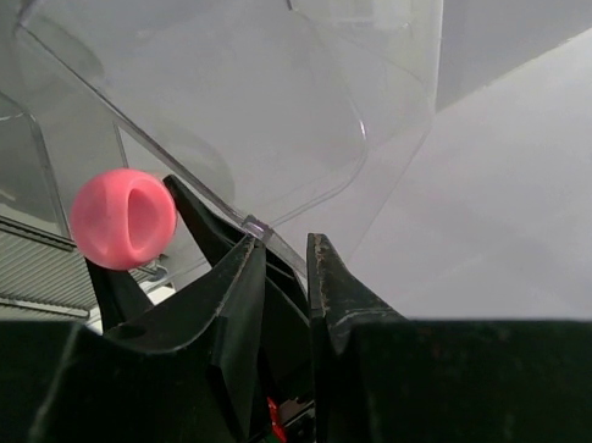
you're the gripper. is the pink cap at (x=121, y=217) less than 20 centimeters from your fingertips?
(1) No
(2) Yes
2
